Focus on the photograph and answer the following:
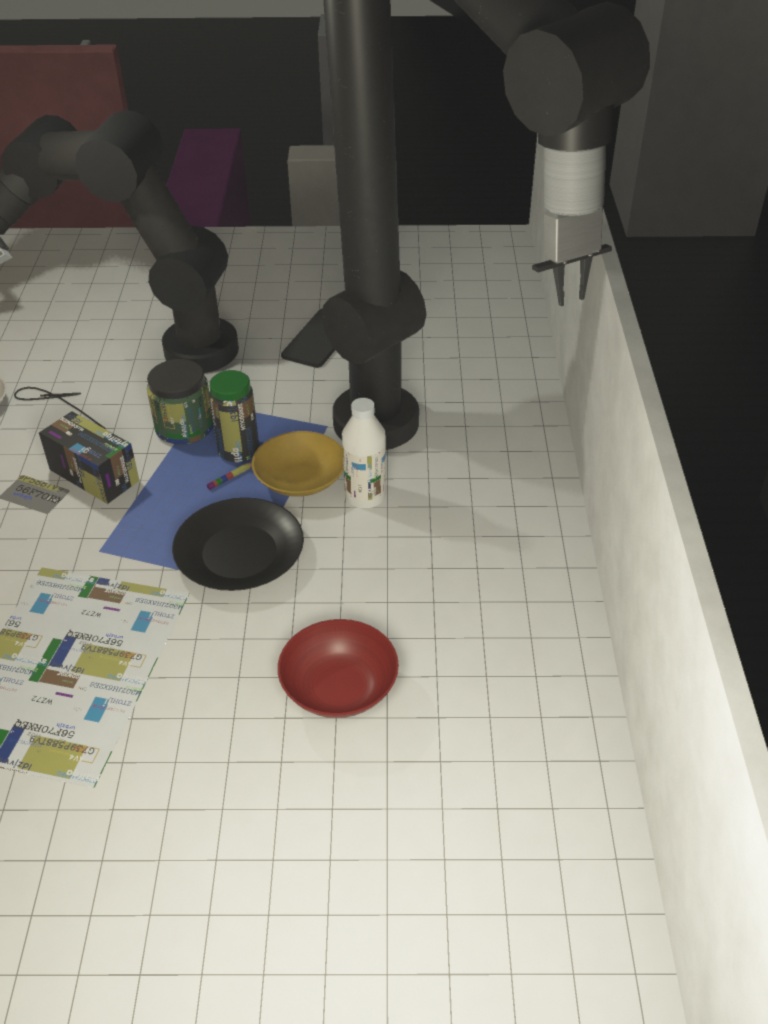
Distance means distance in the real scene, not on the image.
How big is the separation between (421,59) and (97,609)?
4.270 meters

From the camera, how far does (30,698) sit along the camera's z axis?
127.1 centimetres

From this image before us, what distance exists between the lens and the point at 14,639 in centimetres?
133.7

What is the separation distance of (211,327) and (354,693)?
0.725 metres

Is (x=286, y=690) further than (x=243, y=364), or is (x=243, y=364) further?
(x=243, y=364)

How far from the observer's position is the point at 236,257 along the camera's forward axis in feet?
6.575

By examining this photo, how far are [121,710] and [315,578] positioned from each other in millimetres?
303

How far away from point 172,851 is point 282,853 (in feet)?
0.381

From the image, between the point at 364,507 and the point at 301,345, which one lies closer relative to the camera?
the point at 364,507

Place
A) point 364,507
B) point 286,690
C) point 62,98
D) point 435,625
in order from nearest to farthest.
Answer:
point 286,690 < point 435,625 < point 364,507 < point 62,98

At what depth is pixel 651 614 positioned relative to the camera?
112.1 centimetres

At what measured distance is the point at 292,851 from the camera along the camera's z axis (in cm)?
112.5

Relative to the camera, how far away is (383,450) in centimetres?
145.4

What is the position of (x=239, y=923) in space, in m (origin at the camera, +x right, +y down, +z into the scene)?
(-0.144, 0.411, 1.068)

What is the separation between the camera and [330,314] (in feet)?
4.867

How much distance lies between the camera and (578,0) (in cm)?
445.8

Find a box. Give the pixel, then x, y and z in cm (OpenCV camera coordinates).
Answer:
[89, 456], at (-40.8, -7.7, 148.0)

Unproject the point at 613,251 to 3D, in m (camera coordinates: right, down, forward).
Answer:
(0.297, -0.337, 1.382)
